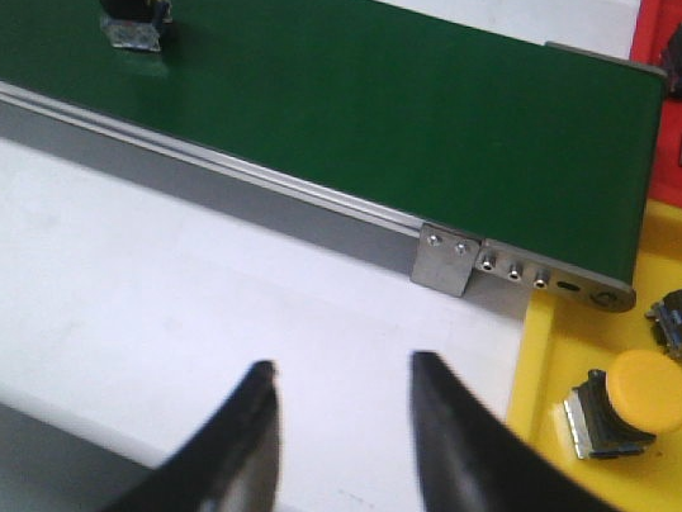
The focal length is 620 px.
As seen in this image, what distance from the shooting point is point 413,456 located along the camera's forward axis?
34.6 cm

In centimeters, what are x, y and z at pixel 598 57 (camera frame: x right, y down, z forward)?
(16.1, -12.4, 38.8)

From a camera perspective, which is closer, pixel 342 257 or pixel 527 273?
pixel 527 273

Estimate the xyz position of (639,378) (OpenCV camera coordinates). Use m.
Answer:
(0.136, 0.055, 0.288)

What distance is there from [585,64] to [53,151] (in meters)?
0.36

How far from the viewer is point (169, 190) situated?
1.398ft

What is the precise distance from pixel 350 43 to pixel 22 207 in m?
0.24

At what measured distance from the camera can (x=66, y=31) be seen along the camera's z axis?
40.4 cm

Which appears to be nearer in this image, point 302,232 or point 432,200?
point 432,200

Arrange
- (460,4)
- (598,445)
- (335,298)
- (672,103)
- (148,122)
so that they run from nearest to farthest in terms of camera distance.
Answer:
(598,445) < (148,122) < (335,298) < (672,103) < (460,4)

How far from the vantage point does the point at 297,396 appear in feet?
1.19

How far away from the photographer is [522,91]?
37.6 centimetres

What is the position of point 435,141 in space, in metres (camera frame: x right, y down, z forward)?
(0.055, -0.066, 0.359)

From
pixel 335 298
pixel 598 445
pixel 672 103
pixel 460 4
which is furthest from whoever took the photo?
pixel 460 4

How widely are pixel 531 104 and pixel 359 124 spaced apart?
104mm

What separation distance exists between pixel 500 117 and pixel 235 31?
17.7 centimetres

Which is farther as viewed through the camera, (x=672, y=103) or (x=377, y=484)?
(x=672, y=103)

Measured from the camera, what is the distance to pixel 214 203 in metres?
0.42

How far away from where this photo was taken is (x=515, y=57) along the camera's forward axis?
38.9 centimetres

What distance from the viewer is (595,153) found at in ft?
1.16

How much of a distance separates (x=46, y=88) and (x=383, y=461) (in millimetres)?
296

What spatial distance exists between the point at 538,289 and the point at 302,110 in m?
0.17

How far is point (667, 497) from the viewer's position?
33.5 cm
